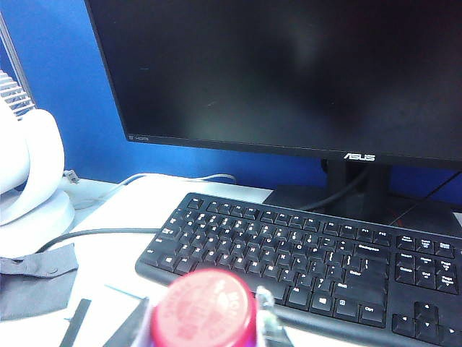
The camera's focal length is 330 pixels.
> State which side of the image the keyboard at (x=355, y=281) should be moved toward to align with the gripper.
left
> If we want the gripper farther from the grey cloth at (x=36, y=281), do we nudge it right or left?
right
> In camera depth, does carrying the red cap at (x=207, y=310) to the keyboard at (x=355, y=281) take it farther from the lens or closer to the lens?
farther
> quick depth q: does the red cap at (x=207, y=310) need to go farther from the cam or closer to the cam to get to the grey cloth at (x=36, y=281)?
farther
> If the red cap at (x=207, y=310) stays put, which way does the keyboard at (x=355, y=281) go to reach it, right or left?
left
